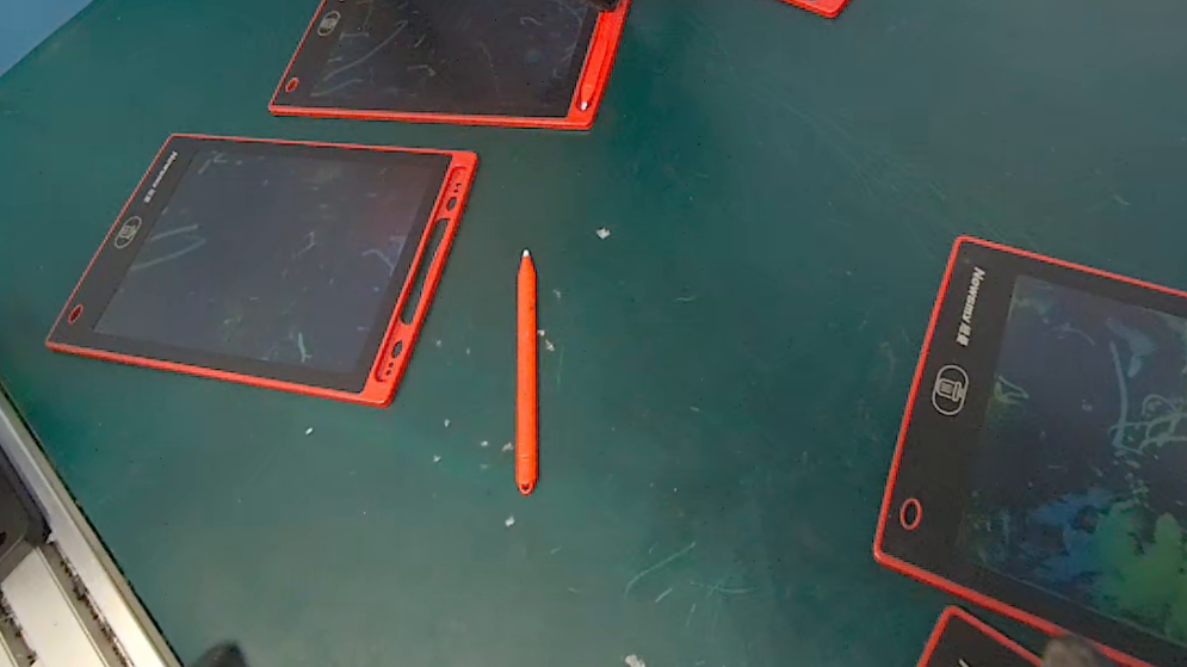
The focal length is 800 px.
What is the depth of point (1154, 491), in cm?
30.8
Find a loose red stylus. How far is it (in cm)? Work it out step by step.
Pixel: (527, 372)
Edge pixels: (526, 494), (529, 251)
Size in pixels = √((529 - 526)² + (494 - 251)²) = 243 px
Actual size ≈ 11.7 cm
Distance = focal length × actual size / size in pixels = 800 × 11.7 / 243 = 38.5 cm
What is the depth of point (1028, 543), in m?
0.31
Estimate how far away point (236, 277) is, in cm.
45.4
